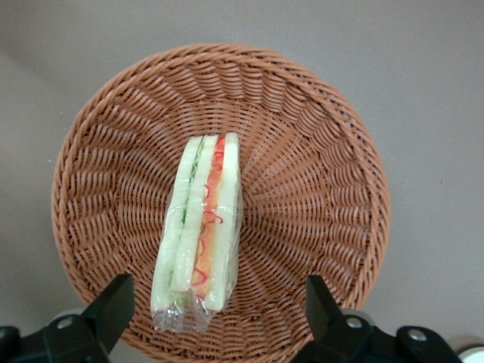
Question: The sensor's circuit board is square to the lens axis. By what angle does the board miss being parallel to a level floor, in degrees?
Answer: 8 deg

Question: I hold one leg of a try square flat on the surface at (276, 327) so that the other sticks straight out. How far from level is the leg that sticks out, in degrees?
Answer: 28 deg

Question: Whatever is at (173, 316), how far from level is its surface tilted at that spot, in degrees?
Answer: 15 deg

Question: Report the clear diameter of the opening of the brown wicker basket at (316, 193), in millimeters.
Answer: 267 millimetres

